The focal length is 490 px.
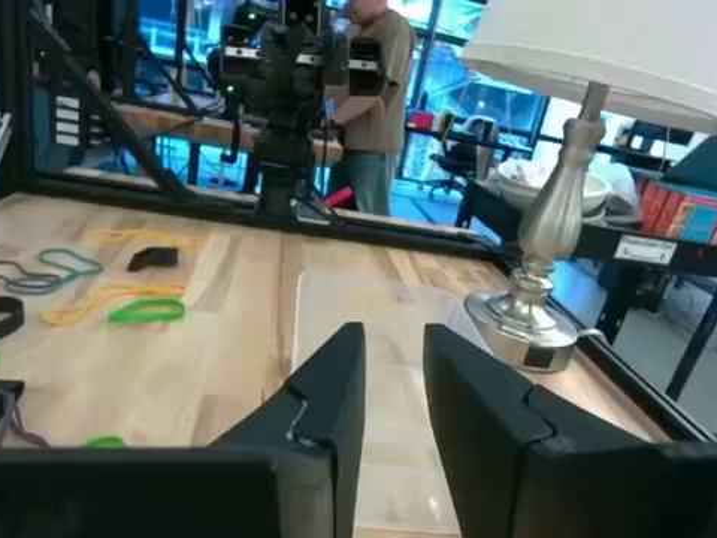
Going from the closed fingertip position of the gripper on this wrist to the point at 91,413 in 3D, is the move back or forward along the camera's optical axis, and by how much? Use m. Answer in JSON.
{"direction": "forward", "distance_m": 0.213}

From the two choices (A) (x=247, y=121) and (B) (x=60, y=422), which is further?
(A) (x=247, y=121)

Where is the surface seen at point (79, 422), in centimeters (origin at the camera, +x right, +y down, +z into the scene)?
(-18.0, 9.9, 31.2)

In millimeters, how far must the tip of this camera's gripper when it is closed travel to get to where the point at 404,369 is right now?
350

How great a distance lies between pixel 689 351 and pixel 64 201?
1.924 metres

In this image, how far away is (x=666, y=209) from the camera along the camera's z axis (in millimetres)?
1387

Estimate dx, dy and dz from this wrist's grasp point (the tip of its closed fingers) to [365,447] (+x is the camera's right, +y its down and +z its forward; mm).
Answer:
(-6, 108, 234)

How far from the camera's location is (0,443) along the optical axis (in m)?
0.285

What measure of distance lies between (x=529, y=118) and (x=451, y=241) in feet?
14.322

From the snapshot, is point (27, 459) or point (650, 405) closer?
point (27, 459)

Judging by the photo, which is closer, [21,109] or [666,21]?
[666,21]

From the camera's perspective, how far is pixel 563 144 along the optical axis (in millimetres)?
476

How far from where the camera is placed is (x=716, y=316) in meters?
1.619

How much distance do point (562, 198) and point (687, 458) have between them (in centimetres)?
48.7

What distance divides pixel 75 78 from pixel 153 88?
61.51 inches

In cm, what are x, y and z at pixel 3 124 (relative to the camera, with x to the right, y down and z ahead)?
(-46.3, -18.8, 62.9)

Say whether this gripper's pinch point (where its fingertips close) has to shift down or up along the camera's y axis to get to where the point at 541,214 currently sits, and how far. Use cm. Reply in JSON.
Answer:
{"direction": "up", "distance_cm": 7.3}

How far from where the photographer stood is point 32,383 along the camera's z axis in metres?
0.336

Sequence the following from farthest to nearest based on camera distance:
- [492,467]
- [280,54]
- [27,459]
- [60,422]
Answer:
[280,54], [60,422], [492,467], [27,459]

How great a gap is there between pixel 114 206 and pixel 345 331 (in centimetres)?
69.8

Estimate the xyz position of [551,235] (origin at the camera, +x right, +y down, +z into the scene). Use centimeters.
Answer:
(19.4, -3.4, 48.8)

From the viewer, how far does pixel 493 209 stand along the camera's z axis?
1485 millimetres

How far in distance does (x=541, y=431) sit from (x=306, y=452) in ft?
0.096

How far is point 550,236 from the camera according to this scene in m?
0.489

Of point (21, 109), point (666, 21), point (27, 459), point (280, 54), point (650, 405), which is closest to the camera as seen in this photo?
point (27, 459)

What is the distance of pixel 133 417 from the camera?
0.326m

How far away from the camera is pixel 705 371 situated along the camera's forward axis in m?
2.523
